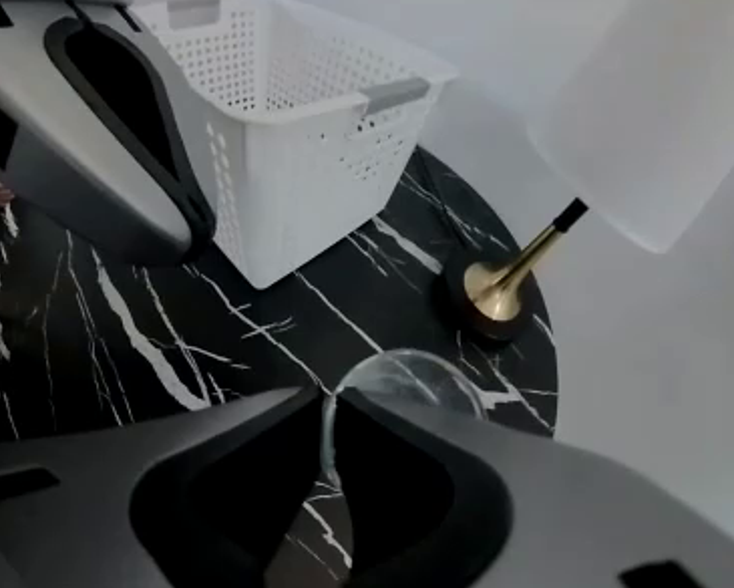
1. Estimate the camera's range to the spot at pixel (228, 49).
0.338 metres
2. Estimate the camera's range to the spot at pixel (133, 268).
0.286 metres
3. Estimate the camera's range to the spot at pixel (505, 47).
0.341 metres
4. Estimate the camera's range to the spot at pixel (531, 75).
0.342 metres
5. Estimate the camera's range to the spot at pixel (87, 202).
0.054 metres
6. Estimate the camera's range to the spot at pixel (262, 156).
0.155 metres
